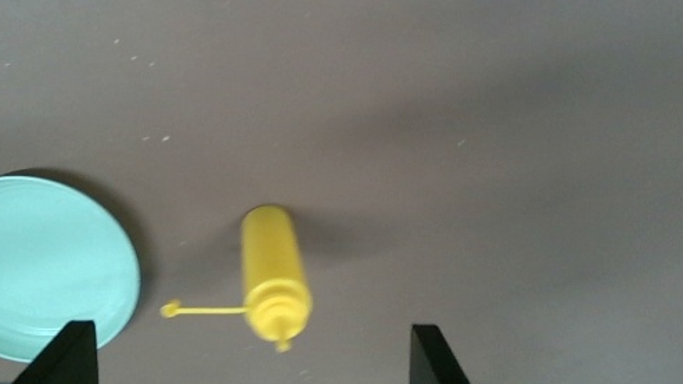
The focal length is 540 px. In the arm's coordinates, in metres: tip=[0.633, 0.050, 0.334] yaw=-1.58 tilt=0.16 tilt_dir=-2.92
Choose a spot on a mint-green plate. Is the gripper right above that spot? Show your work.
Mint-green plate: pixel (21, 255)
Where the gripper would land: (264, 106)
Offset right in the image ≈ -0.238 m
Offset up in the image ≈ -0.140 m
Image right, in the arm's axes = (cos(yaw), sin(yaw)) = (cos(-1.58), sin(-1.58)) = (-0.009, -1.000)
Image up, in the arm's axes = (-sin(yaw), cos(yaw)) = (1.000, -0.009)
Move = offset right × image right + offset up × image up = -0.238 × (-0.009, -1.000) + (-0.140) × (1.000, -0.009) = (-0.138, 0.239) m
New position = tip + move = (0.633, 0.050) + (-0.138, 0.239) = (0.495, 0.289) m
Length of the move = √((-0.138)² + 0.239²) = 0.276 m
Lined up (within 0.02 m)? 0.276 ≥ 0.02, so no
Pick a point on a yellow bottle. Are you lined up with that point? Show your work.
Yellow bottle: pixel (277, 307)
Where the gripper would land: (264, 106)
Offset right in the image ≈ 0.007 m
Offset up in the image ≈ -0.113 m
Image right, in the arm's axes = (cos(yaw), sin(yaw)) = (cos(-1.58), sin(-1.58)) = (-0.009, -1.000)
Image up, in the arm's axes = (-sin(yaw), cos(yaw)) = (1.000, -0.009)
Move = offset right × image right + offset up × image up = 0.007 × (-0.009, -1.000) + (-0.113) × (1.000, -0.009) = (-0.113, -0.006) m
New position = tip + move = (0.633, 0.050) + (-0.113, -0.006) = (0.520, 0.044) m
Length of the move = √((-0.113)² + (-0.006)²) = 0.113 m
Lined up (within 0.02 m)? 0.113 ≥ 0.02, so no
